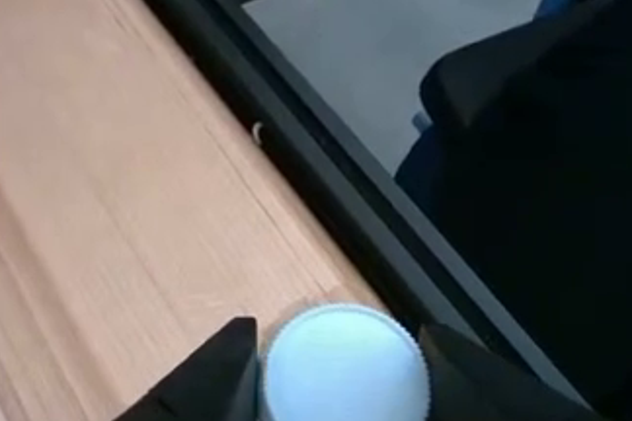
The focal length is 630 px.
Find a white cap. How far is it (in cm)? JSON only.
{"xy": [346, 396], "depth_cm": 9.5}
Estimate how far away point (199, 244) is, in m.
0.181
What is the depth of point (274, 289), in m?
0.176
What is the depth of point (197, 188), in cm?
19.1
